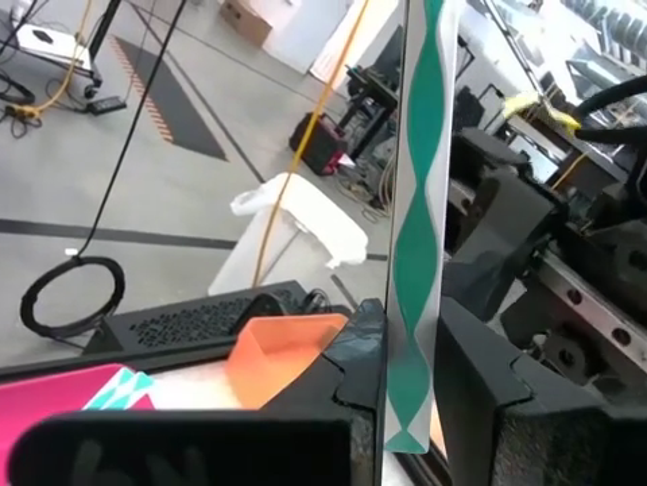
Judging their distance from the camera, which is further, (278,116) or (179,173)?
(278,116)

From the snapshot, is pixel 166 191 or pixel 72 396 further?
pixel 166 191

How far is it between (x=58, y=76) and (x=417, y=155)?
294.4 cm

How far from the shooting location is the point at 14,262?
4.962 feet

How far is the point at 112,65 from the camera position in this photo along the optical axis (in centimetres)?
306.0

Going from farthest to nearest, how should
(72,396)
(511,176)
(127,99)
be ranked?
(127,99)
(72,396)
(511,176)

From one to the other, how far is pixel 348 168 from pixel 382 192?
0.453 m

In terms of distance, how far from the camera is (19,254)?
5.074 ft

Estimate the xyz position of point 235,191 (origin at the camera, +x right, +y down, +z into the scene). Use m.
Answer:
(-0.556, -0.330, 2.844)

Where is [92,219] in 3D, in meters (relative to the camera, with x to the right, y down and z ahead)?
(-0.957, -0.098, 1.890)

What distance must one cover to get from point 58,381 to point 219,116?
3.592 meters

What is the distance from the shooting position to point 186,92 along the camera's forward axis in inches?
143.31

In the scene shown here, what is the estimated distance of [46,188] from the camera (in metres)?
1.871

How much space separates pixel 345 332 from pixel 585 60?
18.839 ft

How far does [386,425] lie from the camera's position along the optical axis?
0.093 metres

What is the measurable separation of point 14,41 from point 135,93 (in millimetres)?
769

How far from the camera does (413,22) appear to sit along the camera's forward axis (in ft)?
0.274

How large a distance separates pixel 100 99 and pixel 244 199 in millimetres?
1428

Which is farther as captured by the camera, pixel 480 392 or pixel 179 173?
pixel 179 173

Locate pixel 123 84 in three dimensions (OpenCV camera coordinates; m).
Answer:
(-1.294, -1.030, 2.942)

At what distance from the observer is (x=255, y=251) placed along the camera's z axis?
173.9 centimetres

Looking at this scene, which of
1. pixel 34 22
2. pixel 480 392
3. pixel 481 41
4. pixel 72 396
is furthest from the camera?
pixel 481 41

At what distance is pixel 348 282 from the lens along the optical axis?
288.7 centimetres
